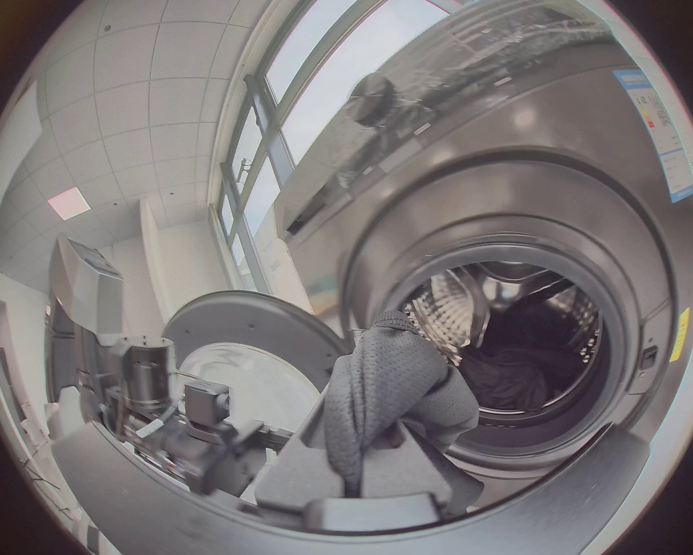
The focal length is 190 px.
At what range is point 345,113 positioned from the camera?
18.0cm

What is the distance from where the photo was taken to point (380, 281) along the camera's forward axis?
237 mm

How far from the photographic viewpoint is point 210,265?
9.768ft

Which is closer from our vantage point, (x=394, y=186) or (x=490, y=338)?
(x=394, y=186)

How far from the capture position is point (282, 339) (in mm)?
267

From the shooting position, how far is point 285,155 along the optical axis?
1.282 metres

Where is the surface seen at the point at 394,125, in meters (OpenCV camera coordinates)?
(0.044, -0.141, 0.144)

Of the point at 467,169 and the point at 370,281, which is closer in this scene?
the point at 467,169

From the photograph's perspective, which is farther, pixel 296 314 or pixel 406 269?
pixel 296 314

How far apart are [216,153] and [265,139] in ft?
4.795

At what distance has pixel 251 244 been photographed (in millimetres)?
2271

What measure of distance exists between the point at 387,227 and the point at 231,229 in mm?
3362

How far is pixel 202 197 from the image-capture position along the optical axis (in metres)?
2.590

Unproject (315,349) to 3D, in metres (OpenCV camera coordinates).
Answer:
(-0.048, 0.110, 0.271)

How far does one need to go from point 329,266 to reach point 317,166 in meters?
0.147

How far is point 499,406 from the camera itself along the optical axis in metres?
0.227

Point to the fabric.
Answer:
[382, 391]

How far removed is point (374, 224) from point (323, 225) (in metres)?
0.086
